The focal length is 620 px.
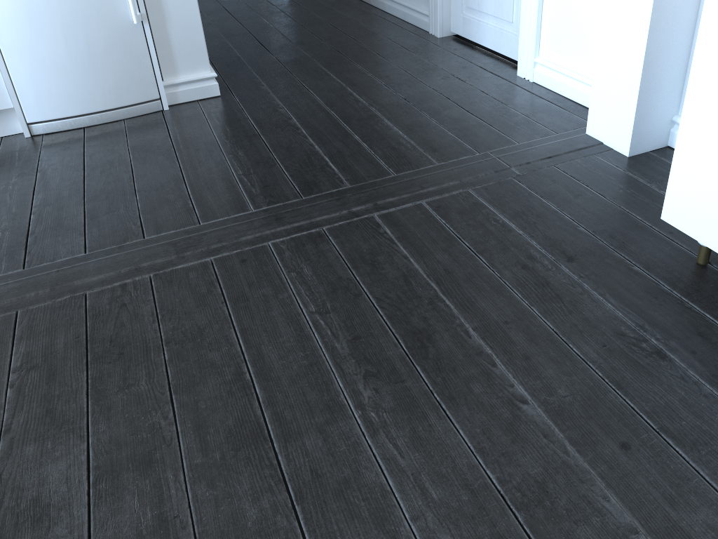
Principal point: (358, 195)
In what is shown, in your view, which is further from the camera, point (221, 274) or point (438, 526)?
point (221, 274)

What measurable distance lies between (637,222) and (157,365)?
1.38 m

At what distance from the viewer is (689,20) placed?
200 centimetres

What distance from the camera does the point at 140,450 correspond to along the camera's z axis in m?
1.24

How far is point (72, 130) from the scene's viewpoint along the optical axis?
277 cm

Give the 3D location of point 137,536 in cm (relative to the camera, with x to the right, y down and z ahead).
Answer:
(-39, 60, 108)

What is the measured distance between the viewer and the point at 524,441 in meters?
1.19

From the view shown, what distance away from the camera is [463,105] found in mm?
2697

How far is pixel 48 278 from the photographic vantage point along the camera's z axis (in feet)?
5.82

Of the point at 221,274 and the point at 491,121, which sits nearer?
the point at 221,274

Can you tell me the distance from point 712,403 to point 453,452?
537 millimetres

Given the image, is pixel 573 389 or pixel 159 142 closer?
pixel 573 389

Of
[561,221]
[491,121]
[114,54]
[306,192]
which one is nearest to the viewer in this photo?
[561,221]

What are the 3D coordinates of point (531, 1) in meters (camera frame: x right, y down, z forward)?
(0.77, -0.86, 2.74)

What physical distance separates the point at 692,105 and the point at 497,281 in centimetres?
63

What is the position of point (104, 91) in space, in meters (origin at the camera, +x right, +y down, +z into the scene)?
(-1.13, -0.46, 2.75)

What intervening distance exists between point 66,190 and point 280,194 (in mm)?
813

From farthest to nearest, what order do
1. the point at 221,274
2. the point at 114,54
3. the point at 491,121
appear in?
the point at 114,54 → the point at 491,121 → the point at 221,274

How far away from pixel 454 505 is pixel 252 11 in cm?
410

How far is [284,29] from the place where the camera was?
4.05m

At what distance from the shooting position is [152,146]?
2552 mm

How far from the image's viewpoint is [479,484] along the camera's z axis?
1.12 meters

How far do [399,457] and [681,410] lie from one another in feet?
1.88
